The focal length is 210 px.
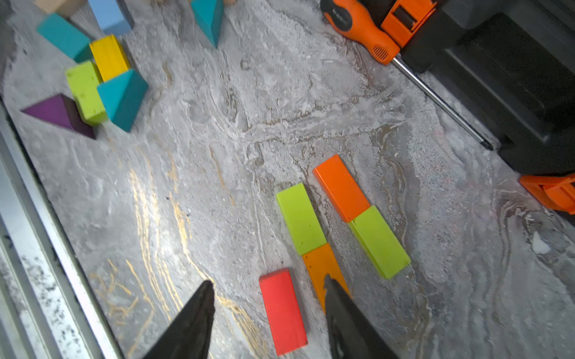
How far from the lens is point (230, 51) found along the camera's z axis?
24.8 cm

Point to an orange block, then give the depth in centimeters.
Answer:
(341,187), 22.3 centimeters

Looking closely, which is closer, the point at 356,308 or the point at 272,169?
the point at 356,308

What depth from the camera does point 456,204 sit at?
25.1cm

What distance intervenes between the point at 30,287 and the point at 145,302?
10.8 centimetres

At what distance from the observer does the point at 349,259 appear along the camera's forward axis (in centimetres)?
22.7

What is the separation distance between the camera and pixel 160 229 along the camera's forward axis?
0.207m

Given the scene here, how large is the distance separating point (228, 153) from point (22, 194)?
20.9cm

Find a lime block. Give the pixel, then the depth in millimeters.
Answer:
(379, 242), 218 millimeters

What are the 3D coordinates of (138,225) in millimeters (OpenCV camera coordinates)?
(-150, 43, 205)

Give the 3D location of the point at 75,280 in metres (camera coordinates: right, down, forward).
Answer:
(-0.200, 0.089, 0.190)

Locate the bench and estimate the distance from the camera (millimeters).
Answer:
(207,150), 226 millimeters

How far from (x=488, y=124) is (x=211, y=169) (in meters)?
0.320

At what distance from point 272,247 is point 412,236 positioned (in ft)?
0.488

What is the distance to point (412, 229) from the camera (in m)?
0.240

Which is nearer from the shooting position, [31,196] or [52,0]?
[31,196]

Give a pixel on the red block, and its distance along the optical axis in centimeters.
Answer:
[283,310], 19.9 centimeters

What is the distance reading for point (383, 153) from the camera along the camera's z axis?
0.251 meters

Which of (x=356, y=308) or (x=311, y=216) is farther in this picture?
(x=311, y=216)

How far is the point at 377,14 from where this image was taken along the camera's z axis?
0.805 ft

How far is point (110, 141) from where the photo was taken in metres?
0.214
